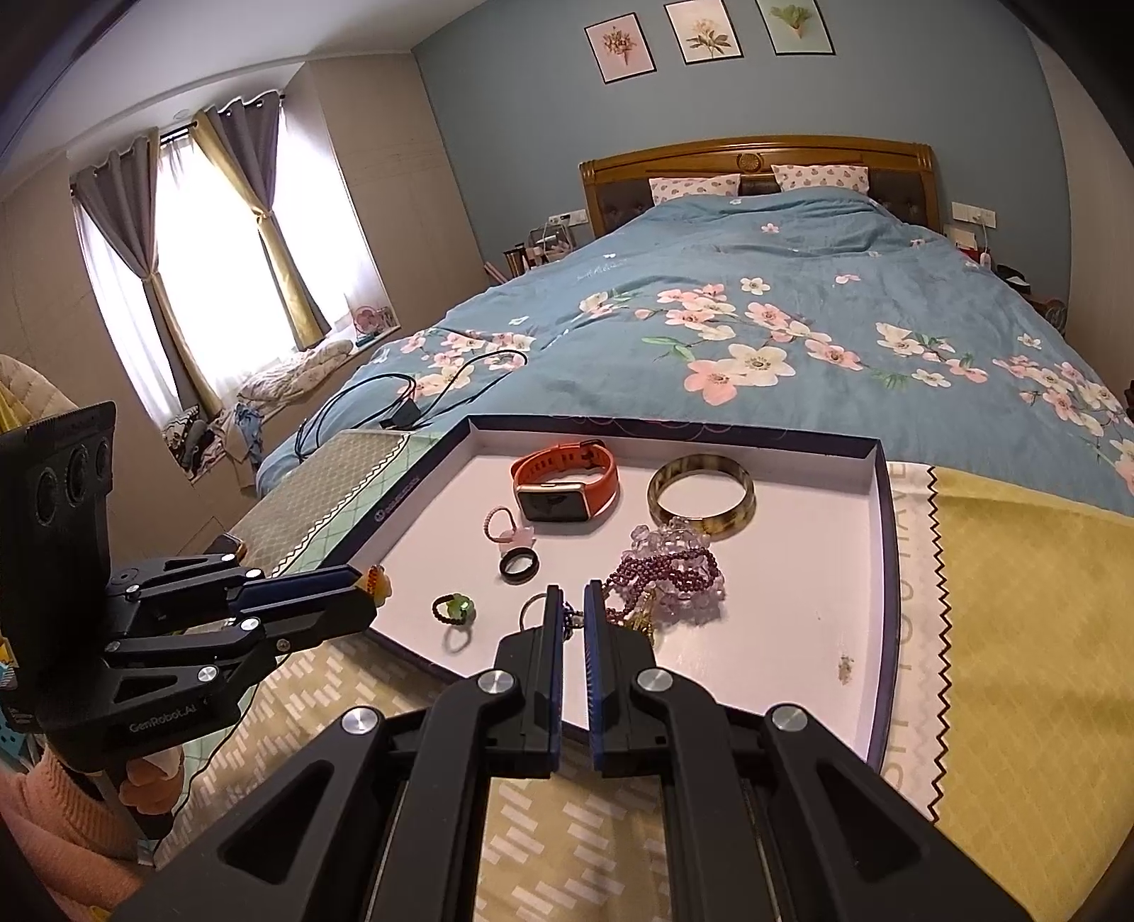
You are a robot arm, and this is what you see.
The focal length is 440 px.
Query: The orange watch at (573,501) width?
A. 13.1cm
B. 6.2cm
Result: B
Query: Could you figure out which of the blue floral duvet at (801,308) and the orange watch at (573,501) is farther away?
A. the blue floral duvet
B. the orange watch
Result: A
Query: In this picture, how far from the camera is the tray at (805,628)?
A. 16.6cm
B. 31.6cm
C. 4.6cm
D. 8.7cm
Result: A
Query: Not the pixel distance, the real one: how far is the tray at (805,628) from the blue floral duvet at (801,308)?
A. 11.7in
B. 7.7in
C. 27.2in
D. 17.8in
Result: C
